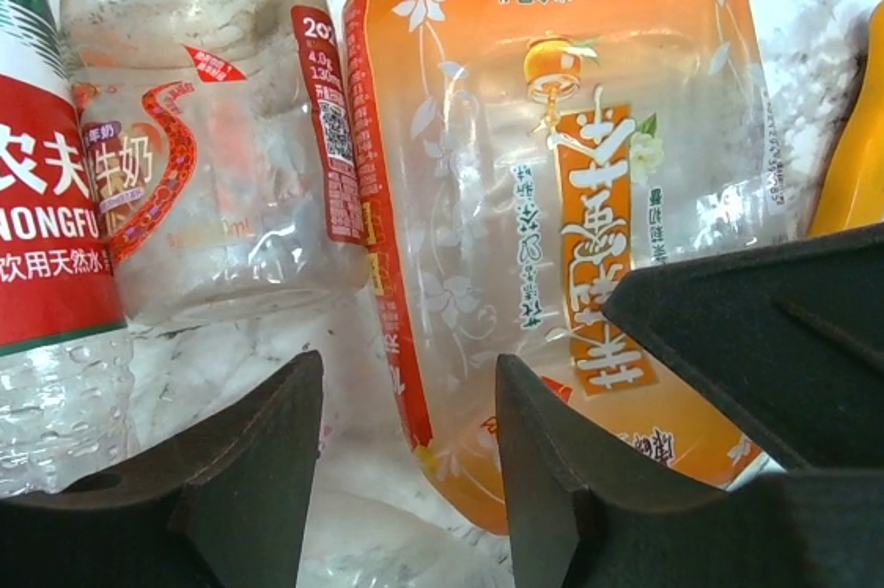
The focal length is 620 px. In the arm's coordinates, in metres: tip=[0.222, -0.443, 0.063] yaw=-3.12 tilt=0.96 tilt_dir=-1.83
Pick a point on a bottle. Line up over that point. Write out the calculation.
Bottle: pixel (197, 24)
Going straight down, the gripper lands at: (406, 368)
Gap right in the picture: about -0.048 m
Gap up in the picture: about 0.079 m
Picture right, in the arm's axes = (cos(yaw), sin(yaw)) = (cos(-3.12), sin(-3.12)) = (-1.000, -0.022)
Picture up, in the arm's axes = (-sin(yaw), cos(yaw)) = (0.022, -1.000)
Move = gap right * picture right + gap up * picture up = -0.048 * (-1.000, -0.022) + 0.079 * (0.022, -1.000) = (0.050, -0.078) m
Goal = tip + move = (0.222, -0.443) + (0.050, -0.078) = (0.272, -0.521) m
Length of the move = sqrt(0.050^2 + (-0.078)^2) = 0.093 m
Lined up to begin with (within 0.02 m)? 0.093 >= 0.02, so no
